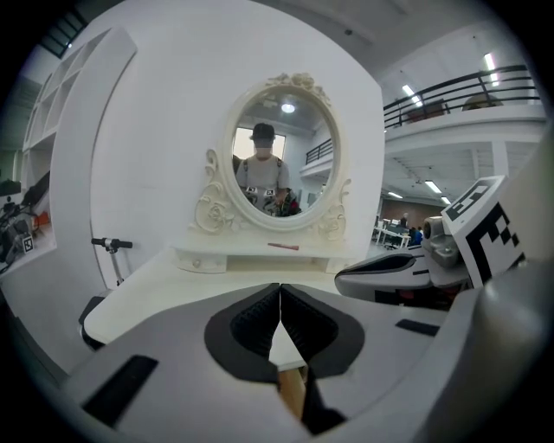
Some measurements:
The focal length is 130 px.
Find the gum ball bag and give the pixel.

No gum ball bag visible.

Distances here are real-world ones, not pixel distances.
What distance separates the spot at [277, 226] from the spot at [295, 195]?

Roughly 15.6 centimeters.

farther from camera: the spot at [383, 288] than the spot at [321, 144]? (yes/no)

No.

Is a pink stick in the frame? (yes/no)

Yes.

